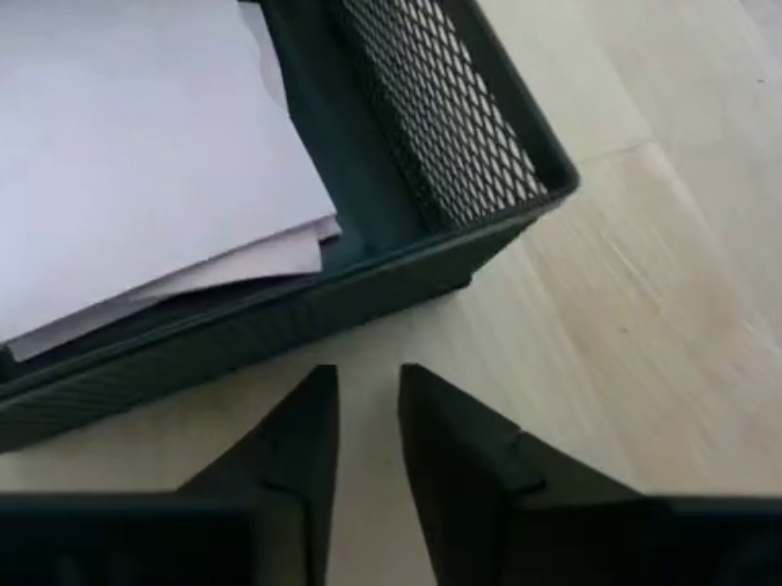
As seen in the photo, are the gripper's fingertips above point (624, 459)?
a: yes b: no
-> a
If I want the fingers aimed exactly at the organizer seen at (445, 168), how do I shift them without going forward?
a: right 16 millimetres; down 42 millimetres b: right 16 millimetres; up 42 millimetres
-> b
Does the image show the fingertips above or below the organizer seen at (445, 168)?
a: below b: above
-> a
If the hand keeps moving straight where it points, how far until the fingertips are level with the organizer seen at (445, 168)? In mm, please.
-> 14 millimetres
